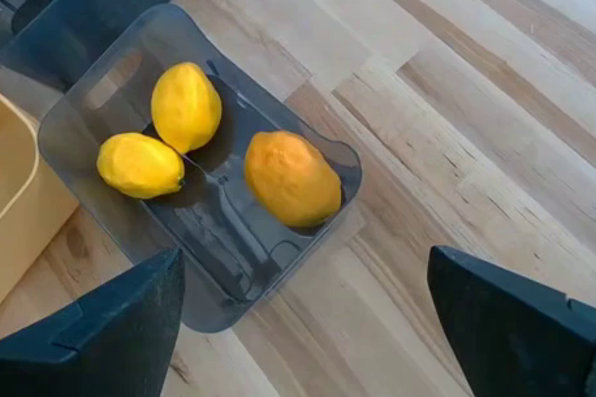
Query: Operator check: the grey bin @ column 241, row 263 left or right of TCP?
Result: left
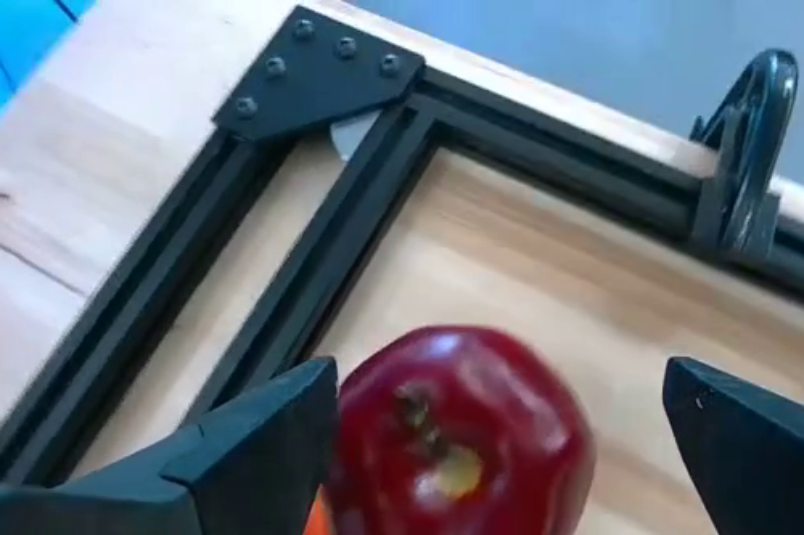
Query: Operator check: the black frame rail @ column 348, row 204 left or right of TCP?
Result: left
